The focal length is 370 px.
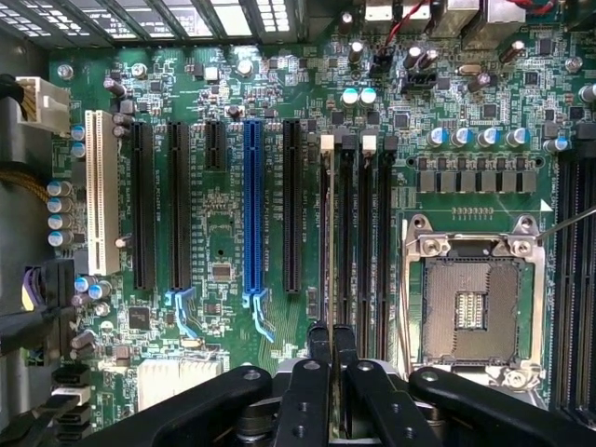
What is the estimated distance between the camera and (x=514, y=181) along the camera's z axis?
185 millimetres

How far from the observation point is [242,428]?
0.096m

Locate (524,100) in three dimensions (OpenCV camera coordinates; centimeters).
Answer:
(11.9, -6.7, 18.9)

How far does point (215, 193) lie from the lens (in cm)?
20.0

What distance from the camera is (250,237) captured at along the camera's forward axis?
194 millimetres

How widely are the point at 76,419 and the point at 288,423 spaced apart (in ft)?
0.610

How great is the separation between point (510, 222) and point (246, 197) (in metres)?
0.141

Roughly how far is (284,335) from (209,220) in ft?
0.249

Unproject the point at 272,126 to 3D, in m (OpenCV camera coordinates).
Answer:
(-0.013, -0.054, 0.196)

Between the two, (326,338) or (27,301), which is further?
(27,301)

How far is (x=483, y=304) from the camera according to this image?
0.638 feet

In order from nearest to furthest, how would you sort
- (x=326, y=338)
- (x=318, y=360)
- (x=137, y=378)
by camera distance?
1. (x=318, y=360)
2. (x=326, y=338)
3. (x=137, y=378)

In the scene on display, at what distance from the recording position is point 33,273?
0.178 meters

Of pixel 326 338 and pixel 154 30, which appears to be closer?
pixel 326 338

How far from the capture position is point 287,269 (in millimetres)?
194

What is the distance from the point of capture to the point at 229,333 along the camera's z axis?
0.669 ft

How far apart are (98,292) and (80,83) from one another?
11.6 centimetres

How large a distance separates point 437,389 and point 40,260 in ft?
0.678

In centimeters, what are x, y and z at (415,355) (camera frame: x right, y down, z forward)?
(6.4, 6.9, 19.7)

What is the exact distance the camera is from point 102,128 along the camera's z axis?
0.610ft

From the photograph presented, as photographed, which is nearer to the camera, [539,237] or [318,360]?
[318,360]

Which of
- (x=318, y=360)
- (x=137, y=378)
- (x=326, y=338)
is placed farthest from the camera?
(x=137, y=378)

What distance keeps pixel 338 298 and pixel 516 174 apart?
4.37 inches
